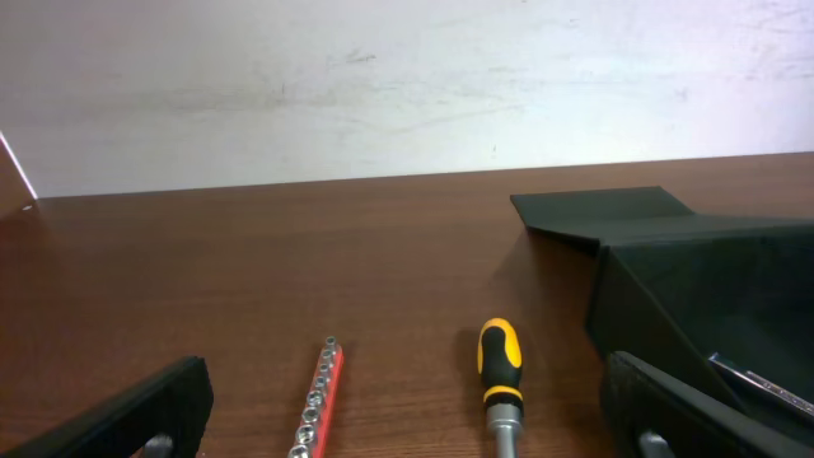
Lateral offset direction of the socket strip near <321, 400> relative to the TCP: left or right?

Left.

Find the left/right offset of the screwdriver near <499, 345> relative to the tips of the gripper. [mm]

64 millimeters right.

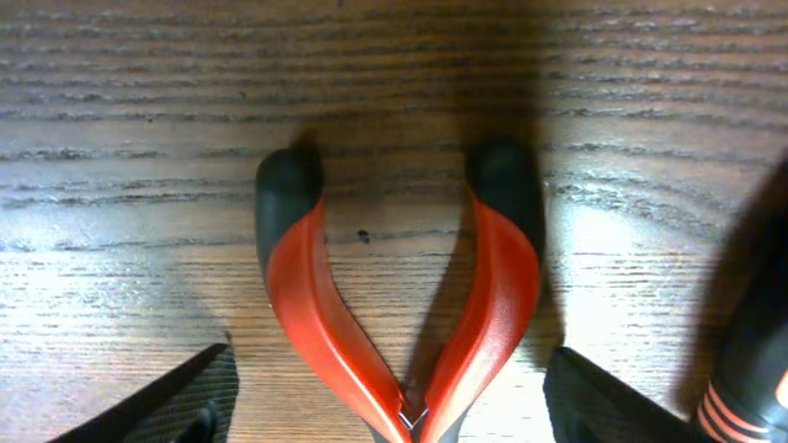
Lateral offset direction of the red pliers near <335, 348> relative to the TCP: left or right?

Left.

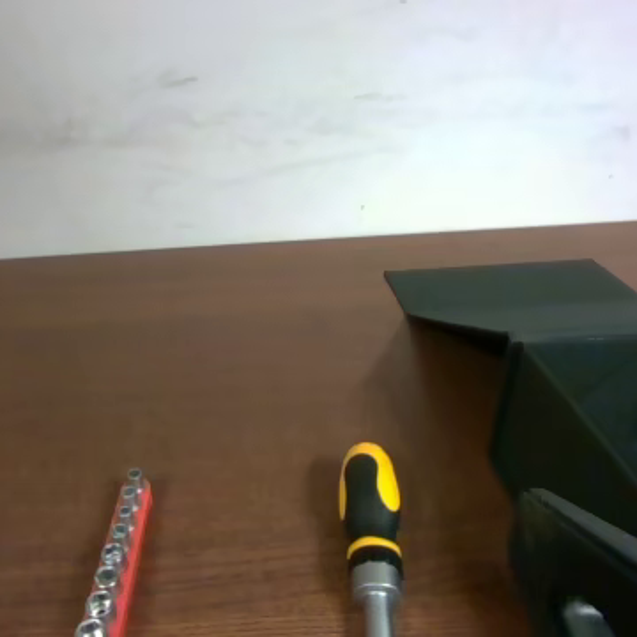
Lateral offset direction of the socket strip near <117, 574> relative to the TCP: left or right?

Left.

